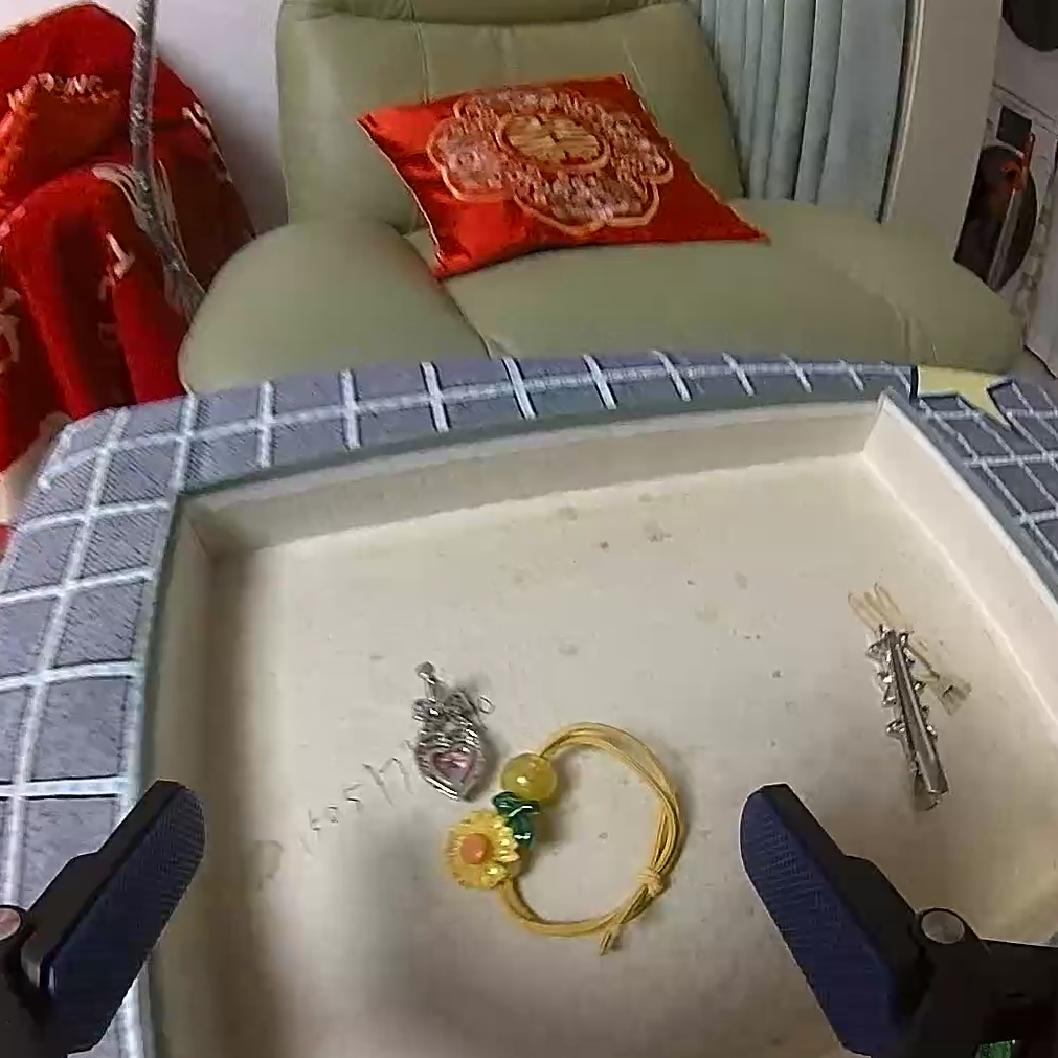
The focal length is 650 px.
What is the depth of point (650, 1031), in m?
0.120
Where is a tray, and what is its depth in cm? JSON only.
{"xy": [378, 1055], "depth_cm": 11.9}
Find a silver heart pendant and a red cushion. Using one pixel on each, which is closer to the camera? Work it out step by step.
Silver heart pendant: at (448, 743), depth ~ 16.6 cm
Red cushion: at (512, 172), depth ~ 63.0 cm
Compare the depths: 16.6 < 63.0
Answer: silver heart pendant
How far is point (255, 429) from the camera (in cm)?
27.3
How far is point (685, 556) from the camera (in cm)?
21.2
